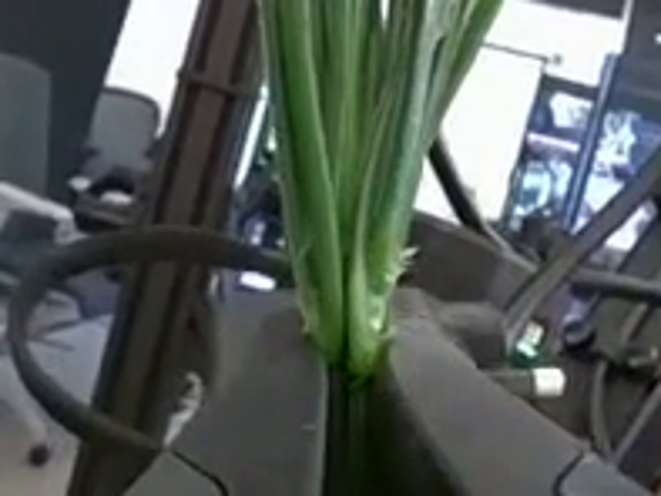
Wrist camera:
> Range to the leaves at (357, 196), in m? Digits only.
0.10
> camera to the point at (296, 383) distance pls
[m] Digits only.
0.09
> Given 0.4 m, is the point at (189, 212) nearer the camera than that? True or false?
False
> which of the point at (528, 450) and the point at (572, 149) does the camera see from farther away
point at (572, 149)
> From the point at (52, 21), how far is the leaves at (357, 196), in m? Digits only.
3.63
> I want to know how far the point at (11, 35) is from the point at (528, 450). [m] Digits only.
3.56
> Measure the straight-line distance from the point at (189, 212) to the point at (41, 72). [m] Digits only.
2.99
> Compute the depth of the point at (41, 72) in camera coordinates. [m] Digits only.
3.37
